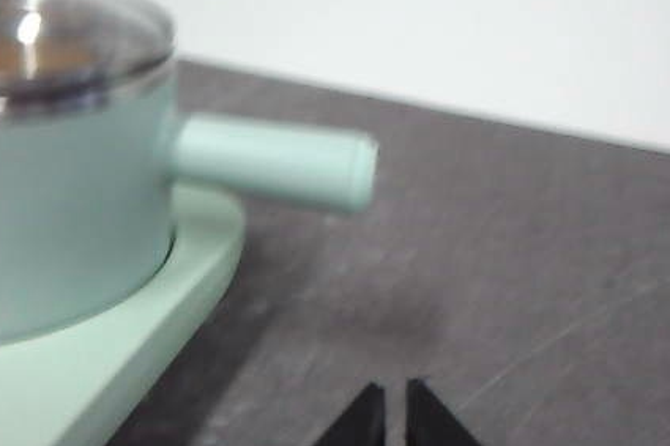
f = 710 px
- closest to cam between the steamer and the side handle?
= steamer
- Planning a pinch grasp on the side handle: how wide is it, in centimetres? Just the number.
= 3.1
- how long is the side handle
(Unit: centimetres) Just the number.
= 7.8
